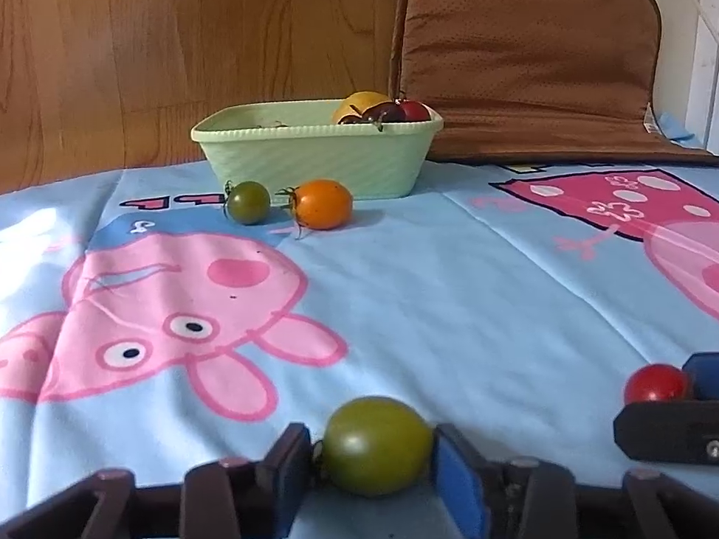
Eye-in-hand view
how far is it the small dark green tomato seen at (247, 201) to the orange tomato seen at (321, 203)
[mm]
47 millimeters

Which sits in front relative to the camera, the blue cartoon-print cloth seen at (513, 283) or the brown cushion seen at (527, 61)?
the blue cartoon-print cloth

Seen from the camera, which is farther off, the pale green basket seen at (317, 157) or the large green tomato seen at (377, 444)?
the pale green basket

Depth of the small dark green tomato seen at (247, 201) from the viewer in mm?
318 millimeters

